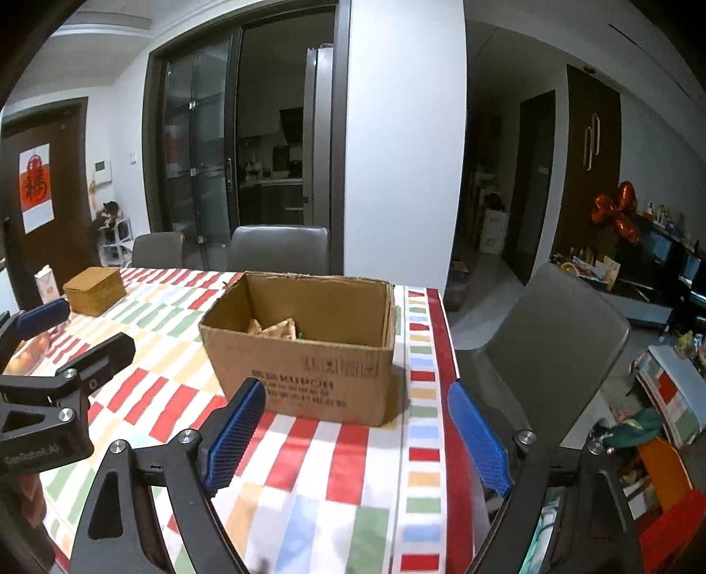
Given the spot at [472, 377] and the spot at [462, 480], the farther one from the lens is the spot at [472, 377].
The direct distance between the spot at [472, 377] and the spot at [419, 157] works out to 1042 mm.
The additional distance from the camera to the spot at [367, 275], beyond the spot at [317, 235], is 718 mm.
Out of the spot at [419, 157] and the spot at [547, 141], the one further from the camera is the spot at [547, 141].
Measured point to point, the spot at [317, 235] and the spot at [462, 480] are 766 mm apart.
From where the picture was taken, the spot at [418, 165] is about 1207 mm away.
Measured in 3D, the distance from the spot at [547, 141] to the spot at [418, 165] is 2008 mm.
